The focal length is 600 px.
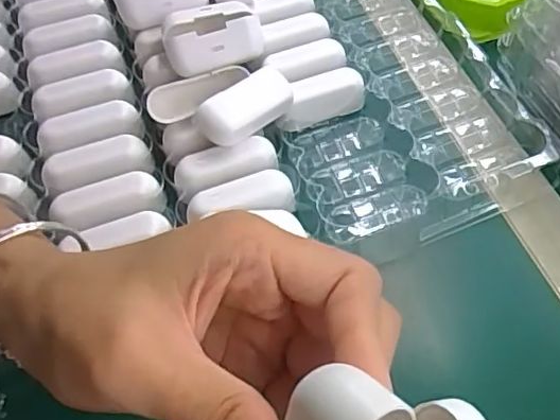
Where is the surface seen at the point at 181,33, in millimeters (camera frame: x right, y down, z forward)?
(-64, -117, 393)

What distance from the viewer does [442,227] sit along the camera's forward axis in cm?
36.4

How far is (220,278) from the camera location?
188 mm

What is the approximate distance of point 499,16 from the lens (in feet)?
1.434

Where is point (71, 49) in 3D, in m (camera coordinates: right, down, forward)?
(-0.145, -0.113, 0.426)

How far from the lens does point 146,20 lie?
43.0cm

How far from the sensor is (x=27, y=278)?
0.691 ft

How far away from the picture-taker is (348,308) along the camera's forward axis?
17.8cm

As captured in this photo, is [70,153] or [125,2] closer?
[70,153]

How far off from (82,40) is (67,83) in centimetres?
4.3

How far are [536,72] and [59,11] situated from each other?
34.6 centimetres

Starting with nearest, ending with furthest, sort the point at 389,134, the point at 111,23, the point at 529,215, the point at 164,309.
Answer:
the point at 164,309 < the point at 529,215 < the point at 389,134 < the point at 111,23

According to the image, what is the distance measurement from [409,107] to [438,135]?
0.031 meters

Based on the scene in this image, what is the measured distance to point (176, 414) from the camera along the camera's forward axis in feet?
0.558

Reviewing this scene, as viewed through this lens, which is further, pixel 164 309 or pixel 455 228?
pixel 455 228

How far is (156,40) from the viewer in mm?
427

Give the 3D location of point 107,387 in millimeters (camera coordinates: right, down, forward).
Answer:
(-45, 46, 170)

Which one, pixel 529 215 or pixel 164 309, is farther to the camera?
pixel 529 215

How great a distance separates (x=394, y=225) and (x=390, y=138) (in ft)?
0.218

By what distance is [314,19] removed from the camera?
1.410 feet

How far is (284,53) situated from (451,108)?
4.81 inches

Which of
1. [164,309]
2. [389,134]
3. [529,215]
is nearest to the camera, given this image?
[164,309]

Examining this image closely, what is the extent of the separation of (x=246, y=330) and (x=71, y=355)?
0.056 meters
